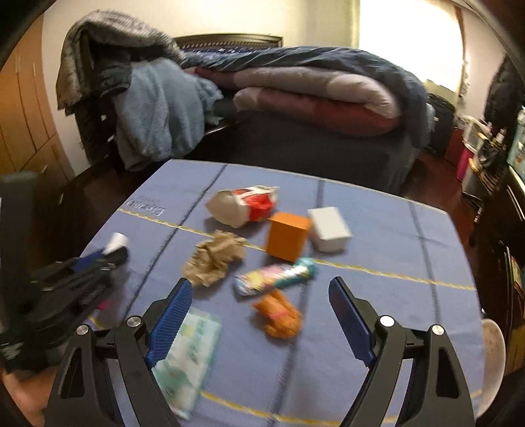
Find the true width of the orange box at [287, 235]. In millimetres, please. about 36 millimetres
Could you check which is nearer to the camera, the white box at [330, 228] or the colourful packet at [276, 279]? the colourful packet
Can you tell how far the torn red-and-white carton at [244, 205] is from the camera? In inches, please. about 8.1 inches
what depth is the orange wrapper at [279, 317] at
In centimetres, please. about 14.7 centimetres
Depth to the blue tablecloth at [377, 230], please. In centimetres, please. about 23.3 centimetres
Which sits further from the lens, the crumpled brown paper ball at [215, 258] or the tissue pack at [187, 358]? the crumpled brown paper ball
